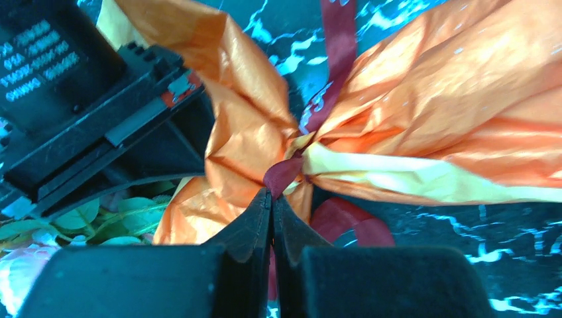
distant one of the surface at 507,74, the surface at 182,171 = the surface at 182,171
viewer distance to the surface at 419,218 = 7.7 inches
farther target (the surface at 171,247, the surface at 290,138) = the surface at 290,138
the surface at 95,32/the surface at 199,28 farther from lens = the surface at 199,28
3D distance between the surface at 95,32 and the surface at 182,171 = 3.3 inches
